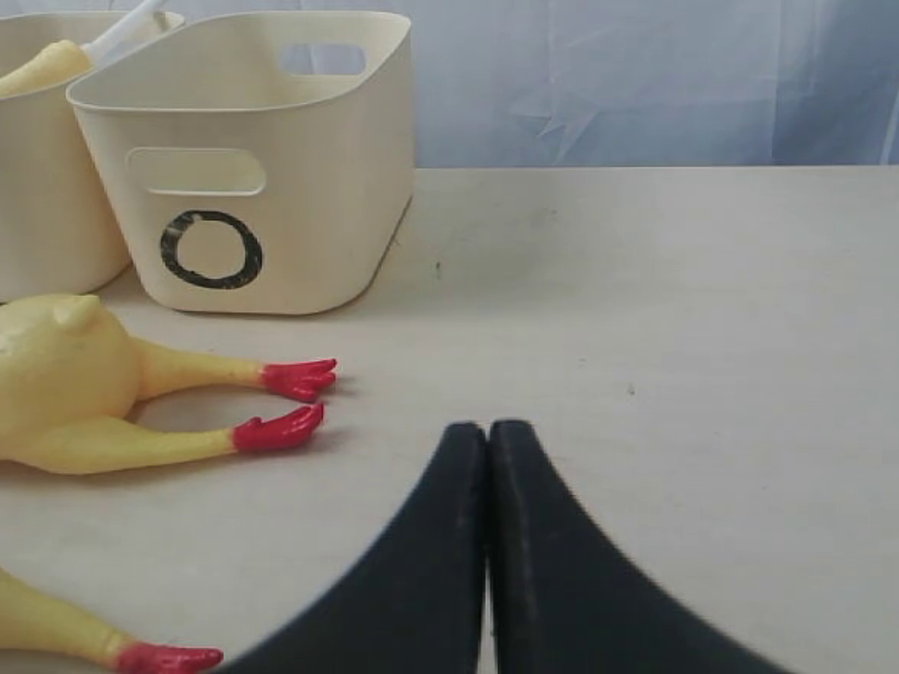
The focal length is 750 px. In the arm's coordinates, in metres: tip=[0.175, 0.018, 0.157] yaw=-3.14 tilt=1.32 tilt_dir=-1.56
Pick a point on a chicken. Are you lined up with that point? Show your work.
Chicken: pixel (77, 374)
Where the gripper would land, going straight down: below the image
Gap right in the image ~ -0.197 m
Gap up in the image ~ 0.191 m
Image right, in the arm's axes = (cos(yaw), sin(yaw)) = (cos(-3.14), sin(-3.14)) = (-1.000, -0.002)
Image up, in the arm's axes = (-sin(yaw), cos(yaw)) = (0.002, -1.000)
Move = gap right * image right + gap up * image up = -0.197 * (-1.000, -0.002) + 0.191 * (0.002, -1.000) = (0.197, -0.191) m
New position = tip + move = (0.175, 0.018) + (0.197, -0.191) = (0.372, -0.173) m
Length of the move = sqrt(0.197**2 + (-0.191)**2) = 0.274 m
Lined up (within 0.02 m)? 0.274 >= 0.02, so no
